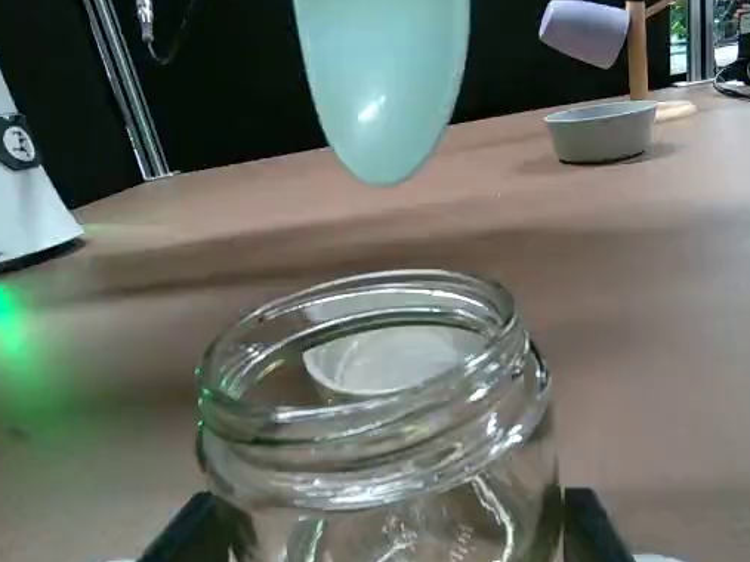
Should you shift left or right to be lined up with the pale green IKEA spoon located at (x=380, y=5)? left
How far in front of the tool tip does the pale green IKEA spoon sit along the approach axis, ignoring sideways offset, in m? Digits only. 0.19
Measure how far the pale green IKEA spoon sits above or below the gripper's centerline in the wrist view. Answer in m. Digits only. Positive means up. +0.20
